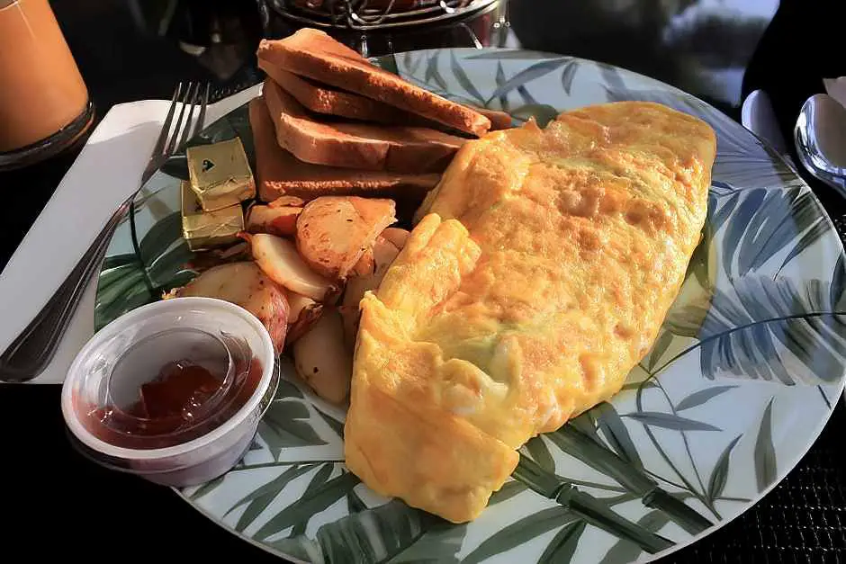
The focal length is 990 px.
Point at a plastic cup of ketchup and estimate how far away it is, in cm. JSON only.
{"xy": [172, 389], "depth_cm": 32.2}
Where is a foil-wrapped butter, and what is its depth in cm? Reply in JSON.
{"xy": [220, 174], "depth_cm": 40.8}
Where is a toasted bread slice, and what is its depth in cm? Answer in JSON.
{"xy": [359, 102], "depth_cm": 42.9}
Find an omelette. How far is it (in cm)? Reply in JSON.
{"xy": [521, 296], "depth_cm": 34.9}
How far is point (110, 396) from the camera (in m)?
0.322
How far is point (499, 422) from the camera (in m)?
0.324
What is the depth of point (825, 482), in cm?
35.0
